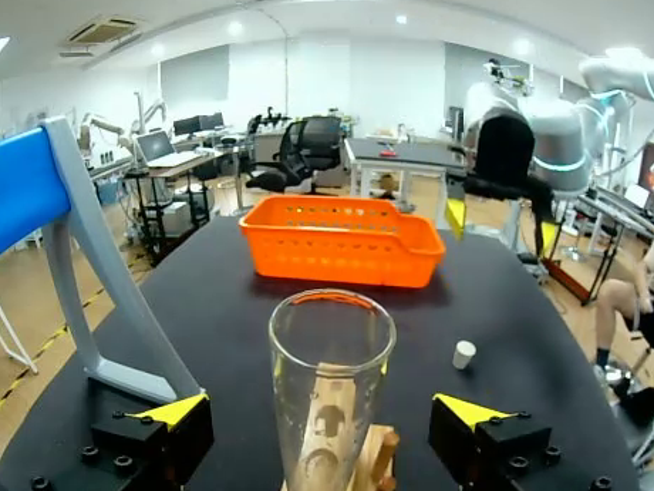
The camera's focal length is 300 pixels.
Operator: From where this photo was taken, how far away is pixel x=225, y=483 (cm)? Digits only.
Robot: 17.1
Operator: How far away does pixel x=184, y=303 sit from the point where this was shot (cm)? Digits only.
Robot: 38.8
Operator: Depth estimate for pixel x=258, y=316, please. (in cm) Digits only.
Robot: 36.7
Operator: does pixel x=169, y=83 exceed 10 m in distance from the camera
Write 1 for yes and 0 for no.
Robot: 0
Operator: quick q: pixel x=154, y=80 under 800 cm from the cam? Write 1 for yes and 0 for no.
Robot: 1
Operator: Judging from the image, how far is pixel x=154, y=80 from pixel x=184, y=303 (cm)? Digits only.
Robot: 666.5
